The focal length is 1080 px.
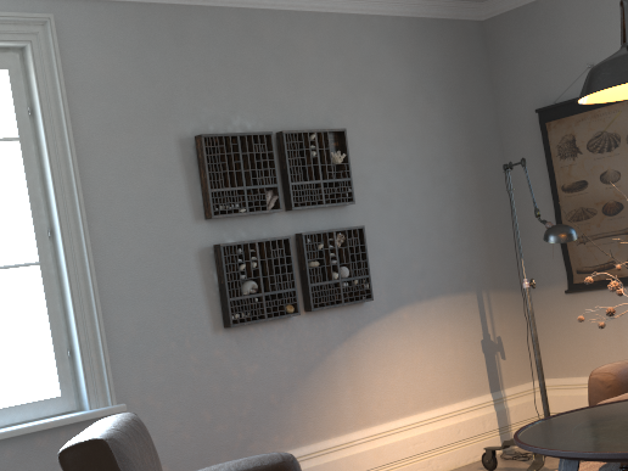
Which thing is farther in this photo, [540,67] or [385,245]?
[540,67]

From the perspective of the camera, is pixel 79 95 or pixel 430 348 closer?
pixel 79 95

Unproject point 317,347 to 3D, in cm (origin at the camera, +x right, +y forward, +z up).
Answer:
(2, 569, -59)

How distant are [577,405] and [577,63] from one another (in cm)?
205

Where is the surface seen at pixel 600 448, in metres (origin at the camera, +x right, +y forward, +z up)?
(0.93, 3.58, -0.70)

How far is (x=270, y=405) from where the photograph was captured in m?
5.42

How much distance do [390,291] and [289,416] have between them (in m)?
1.04

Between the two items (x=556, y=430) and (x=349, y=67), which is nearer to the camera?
(x=556, y=430)

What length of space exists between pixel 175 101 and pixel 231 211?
602mm

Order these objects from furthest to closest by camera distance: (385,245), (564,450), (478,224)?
(478,224) > (385,245) > (564,450)

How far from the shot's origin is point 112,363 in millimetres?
4825

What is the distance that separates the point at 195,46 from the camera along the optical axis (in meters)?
5.43

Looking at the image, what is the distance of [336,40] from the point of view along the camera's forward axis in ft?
20.1

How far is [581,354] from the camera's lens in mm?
6730

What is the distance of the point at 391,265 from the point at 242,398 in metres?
1.33

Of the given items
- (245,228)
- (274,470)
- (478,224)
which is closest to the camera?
(274,470)

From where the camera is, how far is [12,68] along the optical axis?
475cm

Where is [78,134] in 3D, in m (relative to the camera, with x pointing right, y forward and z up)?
(-1.07, 4.89, 0.46)

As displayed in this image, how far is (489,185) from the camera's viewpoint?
6.88m

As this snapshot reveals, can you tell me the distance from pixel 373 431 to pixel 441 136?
187 centimetres

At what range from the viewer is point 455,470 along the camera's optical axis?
20.2ft

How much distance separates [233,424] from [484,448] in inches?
61.1

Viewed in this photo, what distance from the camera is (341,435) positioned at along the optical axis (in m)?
5.72
